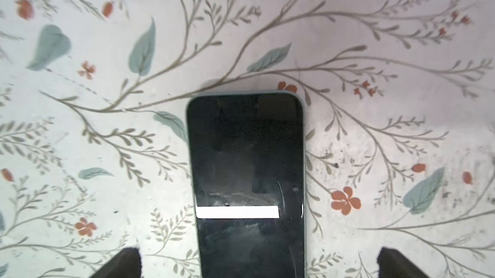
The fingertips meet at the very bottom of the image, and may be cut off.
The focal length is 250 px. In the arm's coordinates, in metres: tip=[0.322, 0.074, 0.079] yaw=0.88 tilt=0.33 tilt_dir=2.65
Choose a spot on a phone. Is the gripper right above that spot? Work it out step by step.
Phone: pixel (247, 142)
Going straight down, the gripper lands at: (264, 192)
Offset right in the image ≈ -0.011 m
Offset up in the image ≈ 0.030 m
Image right, in the arm's axes = (cos(yaw), sin(yaw)) = (cos(0.88), sin(0.88)) = (0.637, 0.771)
Image up, in the arm's axes = (-sin(yaw), cos(yaw)) = (-0.771, 0.637)
Move = offset right · image right + offset up · image up = -0.011 · (0.637, 0.771) + 0.030 · (-0.771, 0.637) = (-0.030, 0.011) m
Target = tip + move = (0.322, 0.074) + (-0.030, 0.011) = (0.292, 0.085) m
Distance to move = √((-0.030)² + 0.011²) = 0.032 m
Lined up (within 0.02 m)? 0.032 ≥ 0.02, so no
